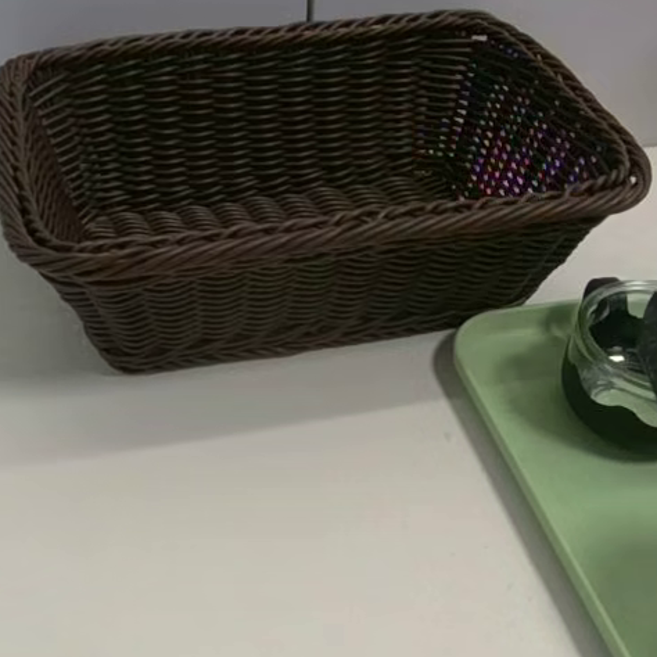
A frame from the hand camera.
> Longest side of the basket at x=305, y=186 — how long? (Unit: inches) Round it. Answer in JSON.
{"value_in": 11}
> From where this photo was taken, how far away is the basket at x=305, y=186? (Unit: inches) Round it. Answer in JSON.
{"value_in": 22}
